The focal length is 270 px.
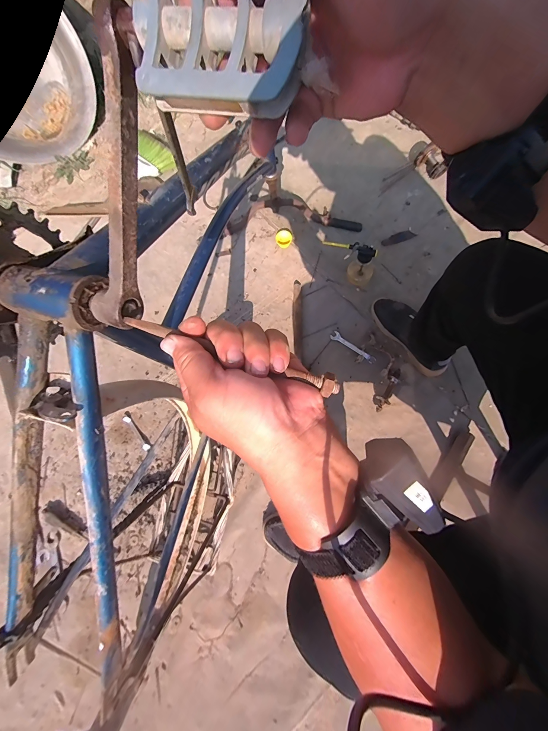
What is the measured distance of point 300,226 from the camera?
88.8 cm

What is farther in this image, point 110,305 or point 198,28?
point 110,305

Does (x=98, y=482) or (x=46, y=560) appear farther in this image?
(x=46, y=560)

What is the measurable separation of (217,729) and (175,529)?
0.594 meters

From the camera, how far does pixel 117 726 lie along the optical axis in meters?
0.568

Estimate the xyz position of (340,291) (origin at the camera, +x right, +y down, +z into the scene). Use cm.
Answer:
(21.5, -24.5, 83.2)

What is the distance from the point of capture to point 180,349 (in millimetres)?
194

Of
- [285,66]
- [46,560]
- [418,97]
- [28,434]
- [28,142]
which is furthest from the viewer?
[28,142]

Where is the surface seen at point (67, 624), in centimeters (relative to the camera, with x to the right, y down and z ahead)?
(-50.6, 63.1, 74.2)

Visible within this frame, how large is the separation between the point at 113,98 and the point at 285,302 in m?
0.717

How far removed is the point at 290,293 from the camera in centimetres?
85.3

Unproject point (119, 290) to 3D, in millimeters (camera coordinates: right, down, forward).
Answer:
(-113, -57, 198)

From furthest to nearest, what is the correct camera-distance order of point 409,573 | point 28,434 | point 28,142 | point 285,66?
point 28,142, point 28,434, point 409,573, point 285,66

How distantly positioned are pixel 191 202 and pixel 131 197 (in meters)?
0.108

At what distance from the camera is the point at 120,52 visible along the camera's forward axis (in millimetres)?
139

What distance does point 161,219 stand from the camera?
297 millimetres

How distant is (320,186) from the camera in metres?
0.897

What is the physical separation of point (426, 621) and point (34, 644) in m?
0.475

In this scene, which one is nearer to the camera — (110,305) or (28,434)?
(110,305)

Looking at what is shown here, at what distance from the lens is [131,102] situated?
6.04 inches

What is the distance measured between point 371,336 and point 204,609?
823 millimetres

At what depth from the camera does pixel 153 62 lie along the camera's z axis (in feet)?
0.435

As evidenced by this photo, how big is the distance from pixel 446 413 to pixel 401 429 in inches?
5.58
